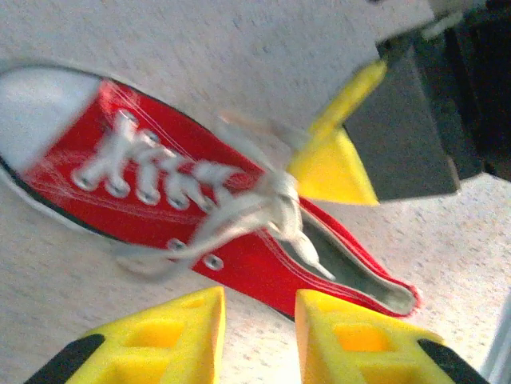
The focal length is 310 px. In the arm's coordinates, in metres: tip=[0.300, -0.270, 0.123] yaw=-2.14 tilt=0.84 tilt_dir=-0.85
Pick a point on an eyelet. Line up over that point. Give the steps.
Eyelet: at (211, 262)
Going straight down, the gripper lands at: (208, 300)
Error right in the picture ≈ -0.005 m
Error up in the picture ≈ 0.019 m
Picture right, in the arm's axes = (cos(yaw), sin(yaw)) = (cos(-2.14), sin(-2.14)) = (-0.539, -0.842)
Picture up, in the arm's axes = (-sin(yaw), cos(yaw)) = (0.842, -0.539)
Move = error right × picture right + error up × picture up = -0.005 × (-0.539, -0.842) + 0.019 × (0.842, -0.539) = (0.019, -0.006) m
Goal = tip + move = (0.300, -0.270) + (0.019, -0.006) = (0.319, -0.276) m
Length of the move = √(0.019² + (-0.006)²) = 0.01992 m
Lined up before the move (within 0.02 m)? 0.01992 < 0.02, so yes
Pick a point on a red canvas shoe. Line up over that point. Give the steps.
Red canvas shoe: at (100, 155)
Going straight down, the gripper lands at: (208, 300)
Error right in the picture ≈ -0.066 m
Error up in the picture ≈ 0.069 m
Picture right, in the arm's axes = (cos(yaw), sin(yaw)) = (cos(-2.14), sin(-2.14)) = (-0.539, -0.842)
Picture up, in the arm's axes = (-sin(yaw), cos(yaw)) = (0.842, -0.539)
Move = error right × picture right + error up × picture up = -0.066 × (-0.539, -0.842) + 0.069 × (0.842, -0.539) = (0.094, 0.018) m
Goal = tip + move = (0.300, -0.270) + (0.094, 0.018) = (0.394, -0.252) m
Length of the move = √(0.094² + 0.018²) = 0.096 m
Lined up before the move (within 0.02 m)? 0.096 ≥ 0.02, so no
